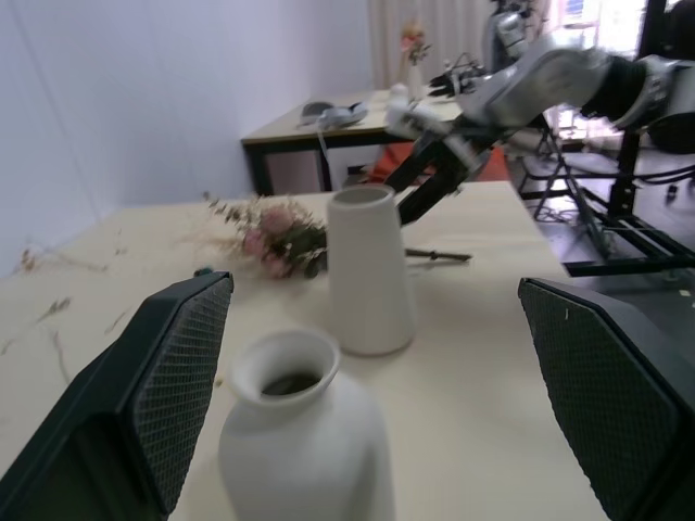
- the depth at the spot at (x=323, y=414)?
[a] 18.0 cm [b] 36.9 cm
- a
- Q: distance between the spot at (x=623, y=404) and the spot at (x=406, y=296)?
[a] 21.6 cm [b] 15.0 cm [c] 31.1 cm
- c
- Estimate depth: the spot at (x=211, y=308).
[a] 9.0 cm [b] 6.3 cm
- a
